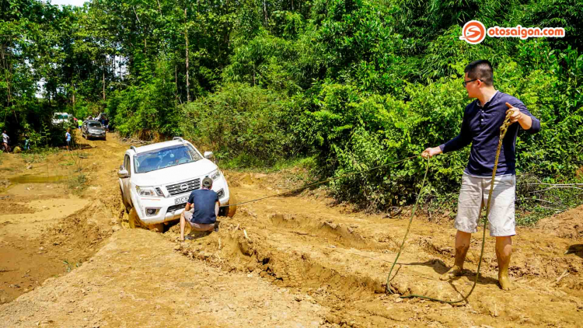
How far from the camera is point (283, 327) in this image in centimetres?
390

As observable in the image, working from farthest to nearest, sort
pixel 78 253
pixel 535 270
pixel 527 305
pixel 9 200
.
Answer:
pixel 9 200, pixel 78 253, pixel 535 270, pixel 527 305

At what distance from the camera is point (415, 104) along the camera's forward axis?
817 cm

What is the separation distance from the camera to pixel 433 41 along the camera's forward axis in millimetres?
12953

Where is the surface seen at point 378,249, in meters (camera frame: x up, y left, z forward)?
(-1.40, -1.43, 6.38)

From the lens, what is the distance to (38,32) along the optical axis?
81.6ft

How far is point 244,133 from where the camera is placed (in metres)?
17.1

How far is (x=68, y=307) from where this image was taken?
4.71 meters

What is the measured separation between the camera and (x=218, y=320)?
164 inches

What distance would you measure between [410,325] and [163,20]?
29425 mm

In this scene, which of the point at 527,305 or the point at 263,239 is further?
the point at 263,239

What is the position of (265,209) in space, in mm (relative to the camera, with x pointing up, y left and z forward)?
(-1186, 679, 10195)

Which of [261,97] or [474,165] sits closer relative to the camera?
[474,165]

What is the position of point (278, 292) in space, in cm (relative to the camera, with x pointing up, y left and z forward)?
(-162, 16, 492)

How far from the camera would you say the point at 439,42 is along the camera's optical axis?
10945 mm

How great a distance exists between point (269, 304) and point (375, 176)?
16.6 feet

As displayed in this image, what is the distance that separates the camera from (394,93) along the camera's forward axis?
432 inches

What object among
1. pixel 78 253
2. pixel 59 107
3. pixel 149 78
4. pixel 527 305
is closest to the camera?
pixel 527 305

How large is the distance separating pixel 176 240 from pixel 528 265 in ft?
18.9

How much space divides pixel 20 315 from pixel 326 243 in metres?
4.44

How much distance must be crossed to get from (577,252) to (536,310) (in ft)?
6.51

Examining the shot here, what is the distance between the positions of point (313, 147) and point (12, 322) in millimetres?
8676

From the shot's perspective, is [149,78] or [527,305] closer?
[527,305]
